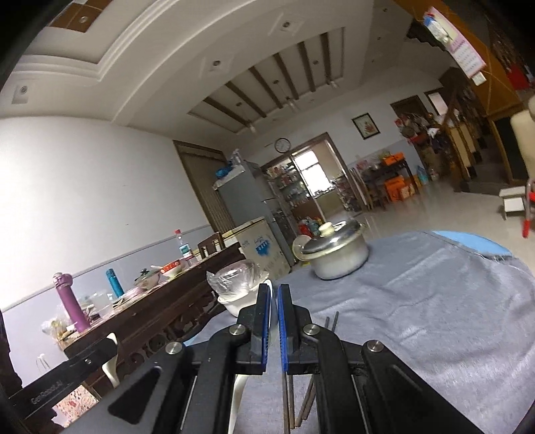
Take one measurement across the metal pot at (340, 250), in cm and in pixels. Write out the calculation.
Actual span ≈ 15.8 cm
Opposite edges: (321, 225), (345, 275)
Span in the image = √((345 - 321)² + (275 - 225)²) = 55 px
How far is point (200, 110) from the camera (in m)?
2.576
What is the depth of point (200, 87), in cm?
197.7
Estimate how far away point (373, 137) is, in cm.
390.4
